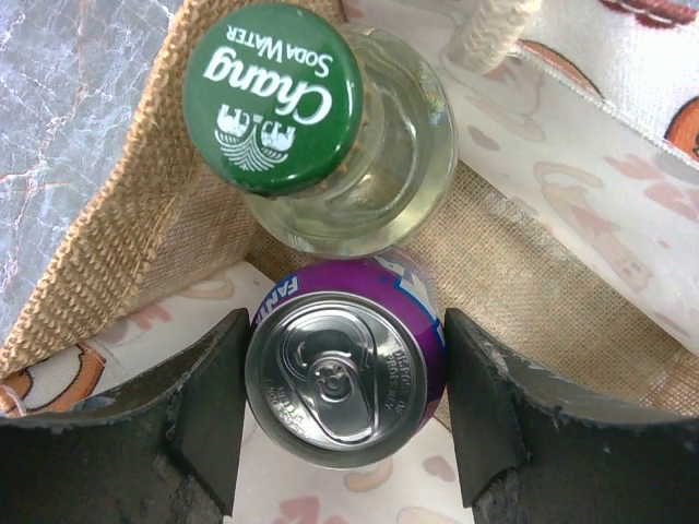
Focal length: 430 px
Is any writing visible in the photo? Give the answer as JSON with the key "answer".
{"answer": "yes"}
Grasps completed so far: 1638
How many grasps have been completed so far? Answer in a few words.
1638 grasps
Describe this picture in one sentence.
A dark two-fingered gripper is around a purple Fanta can, next to a glass bottle of Chang soda water, in a woven bag with a printed lining.
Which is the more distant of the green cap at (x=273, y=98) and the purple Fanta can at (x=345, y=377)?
the purple Fanta can
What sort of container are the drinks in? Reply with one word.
Bag
